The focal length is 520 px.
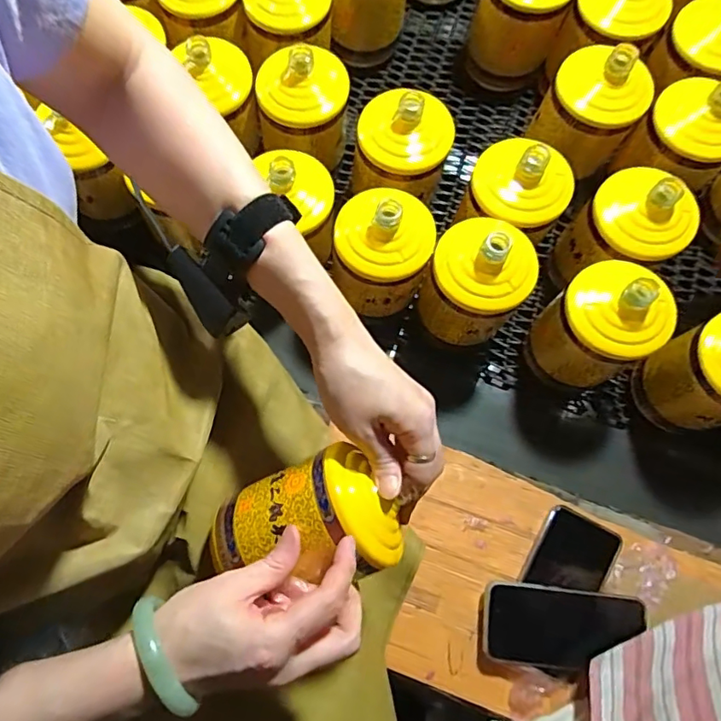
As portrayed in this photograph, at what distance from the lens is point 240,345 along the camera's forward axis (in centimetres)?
48.0

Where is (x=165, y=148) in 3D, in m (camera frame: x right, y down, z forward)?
(-0.125, -0.133, 0.332)

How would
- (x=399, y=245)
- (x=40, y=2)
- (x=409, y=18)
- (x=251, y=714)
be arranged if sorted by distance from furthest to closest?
1. (x=409, y=18)
2. (x=399, y=245)
3. (x=251, y=714)
4. (x=40, y=2)

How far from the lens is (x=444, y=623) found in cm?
54.7

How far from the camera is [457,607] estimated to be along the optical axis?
553 millimetres

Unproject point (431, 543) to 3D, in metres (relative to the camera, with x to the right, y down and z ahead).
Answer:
(0.075, 0.203, 0.570)

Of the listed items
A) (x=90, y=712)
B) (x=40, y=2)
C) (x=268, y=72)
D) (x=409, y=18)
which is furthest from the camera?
(x=409, y=18)

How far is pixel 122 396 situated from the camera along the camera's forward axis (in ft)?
1.146

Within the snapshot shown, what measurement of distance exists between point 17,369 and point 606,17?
28.27 inches

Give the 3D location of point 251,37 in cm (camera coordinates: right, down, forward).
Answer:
(-13.3, -37.9, 64.3)

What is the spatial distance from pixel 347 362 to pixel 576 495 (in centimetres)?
38.3

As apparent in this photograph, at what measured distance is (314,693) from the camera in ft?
1.367

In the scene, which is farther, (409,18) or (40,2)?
(409,18)

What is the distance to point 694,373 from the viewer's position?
1.727 ft

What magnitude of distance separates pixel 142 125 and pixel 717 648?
0.654m

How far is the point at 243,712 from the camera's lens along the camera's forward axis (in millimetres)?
399

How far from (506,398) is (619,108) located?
12.81 inches

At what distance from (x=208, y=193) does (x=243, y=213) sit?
1.01 inches

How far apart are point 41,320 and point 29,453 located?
2.00 inches

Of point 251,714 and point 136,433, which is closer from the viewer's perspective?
point 136,433

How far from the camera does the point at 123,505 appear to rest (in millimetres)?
346

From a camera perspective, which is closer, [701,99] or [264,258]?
[264,258]

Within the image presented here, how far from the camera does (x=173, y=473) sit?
0.369 metres
